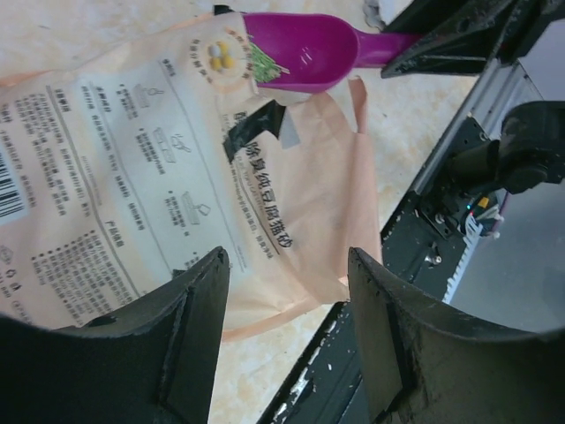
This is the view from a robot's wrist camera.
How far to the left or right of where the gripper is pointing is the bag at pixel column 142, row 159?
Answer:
Left by 9.3 cm.
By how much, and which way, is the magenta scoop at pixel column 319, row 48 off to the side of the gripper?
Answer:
Right by 2.4 cm.
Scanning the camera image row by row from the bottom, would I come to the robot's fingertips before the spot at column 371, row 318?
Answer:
No.
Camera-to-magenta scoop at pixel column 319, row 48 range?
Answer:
28.6 cm.
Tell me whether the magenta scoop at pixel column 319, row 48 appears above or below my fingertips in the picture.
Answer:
Above.
